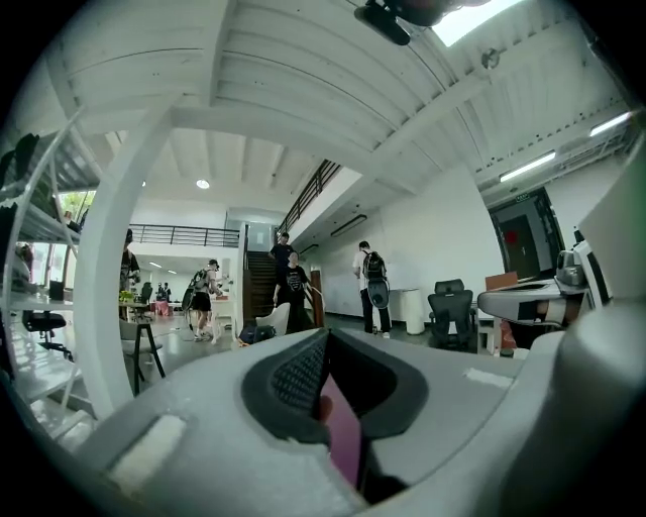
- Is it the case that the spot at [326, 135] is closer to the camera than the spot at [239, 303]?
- yes
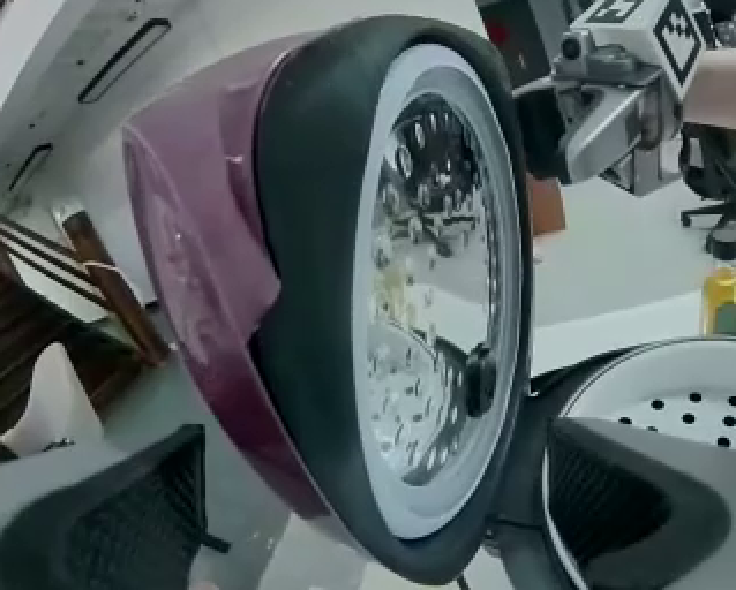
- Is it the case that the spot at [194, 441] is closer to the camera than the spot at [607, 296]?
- yes
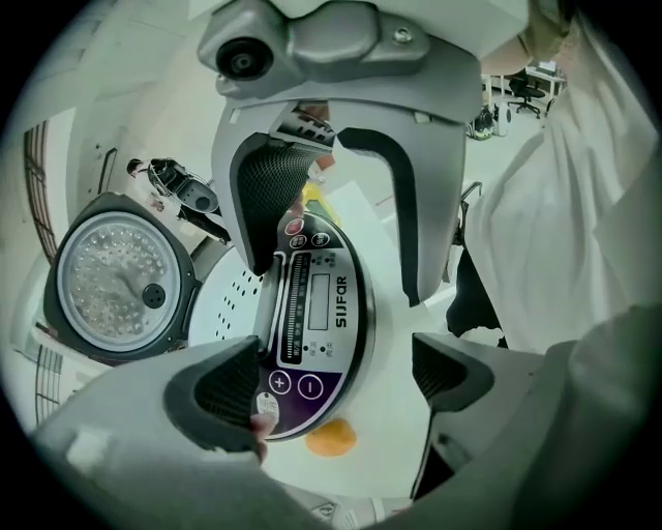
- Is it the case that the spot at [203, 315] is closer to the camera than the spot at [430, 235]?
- no
